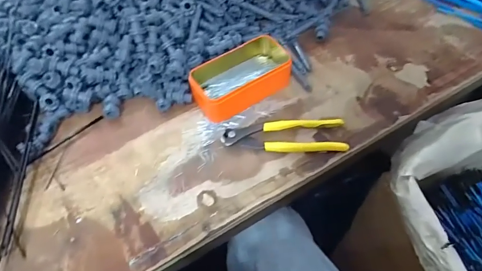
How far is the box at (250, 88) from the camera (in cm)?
50.9
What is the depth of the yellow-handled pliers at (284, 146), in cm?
45.7
